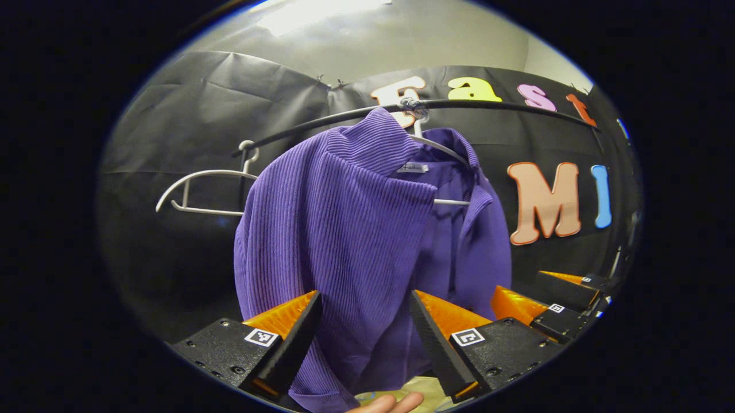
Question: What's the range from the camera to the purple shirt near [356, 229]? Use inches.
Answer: Its depth is about 6 in.

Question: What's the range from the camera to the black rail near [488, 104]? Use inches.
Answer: Its depth is about 8 in.

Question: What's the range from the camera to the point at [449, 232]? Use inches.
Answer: Its depth is about 9 in.

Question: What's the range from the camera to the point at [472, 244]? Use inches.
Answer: Its depth is about 8 in.

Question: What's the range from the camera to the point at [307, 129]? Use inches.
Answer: Its depth is about 11 in.

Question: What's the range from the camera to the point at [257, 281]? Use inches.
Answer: Its depth is about 4 in.

